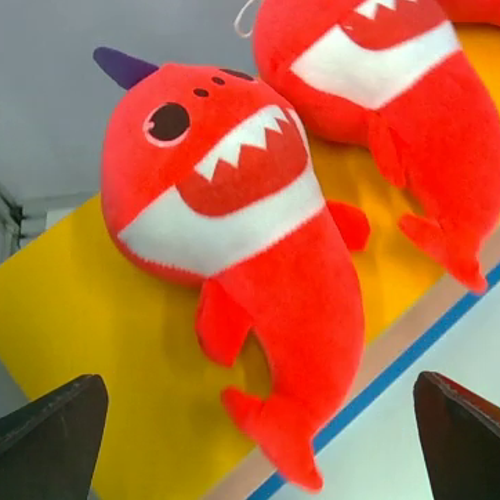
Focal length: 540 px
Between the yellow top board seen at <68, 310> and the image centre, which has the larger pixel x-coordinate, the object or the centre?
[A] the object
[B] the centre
B

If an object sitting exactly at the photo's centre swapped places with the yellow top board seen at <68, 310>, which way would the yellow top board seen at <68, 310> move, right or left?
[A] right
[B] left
A

